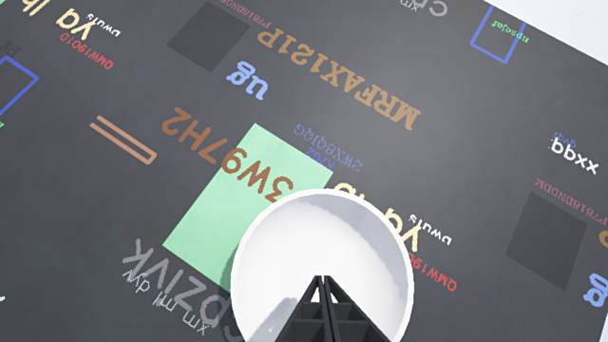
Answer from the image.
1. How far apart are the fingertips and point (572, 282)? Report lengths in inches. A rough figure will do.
7
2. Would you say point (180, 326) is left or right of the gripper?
left
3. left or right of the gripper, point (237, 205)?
left
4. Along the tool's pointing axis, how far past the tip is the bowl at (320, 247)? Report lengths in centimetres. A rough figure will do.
4
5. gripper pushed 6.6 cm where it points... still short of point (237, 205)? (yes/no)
No.
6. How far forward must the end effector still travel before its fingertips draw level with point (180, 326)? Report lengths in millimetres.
24
